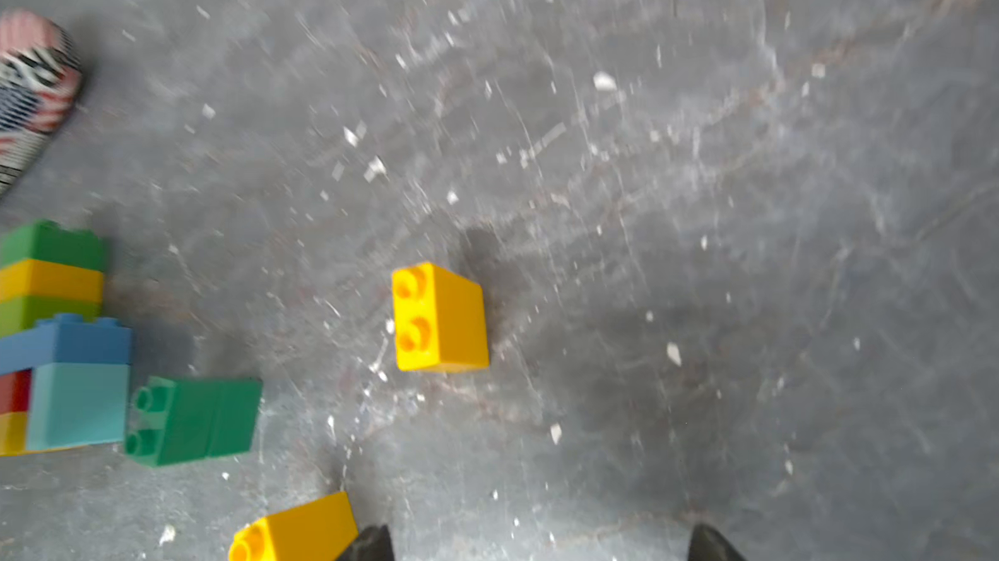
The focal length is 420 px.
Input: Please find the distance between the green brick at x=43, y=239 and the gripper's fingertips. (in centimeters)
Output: The fingertips are 32.2 centimeters from the green brick at x=43, y=239.
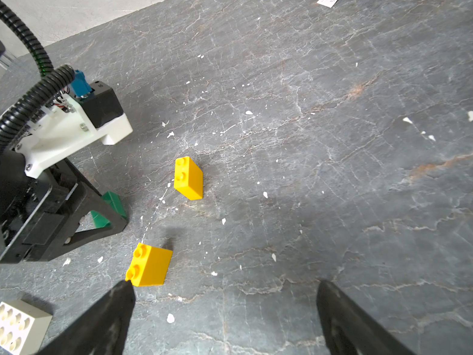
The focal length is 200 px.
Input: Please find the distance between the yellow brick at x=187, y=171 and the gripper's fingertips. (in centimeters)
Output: The fingertips are 12.8 centimeters from the yellow brick at x=187, y=171.
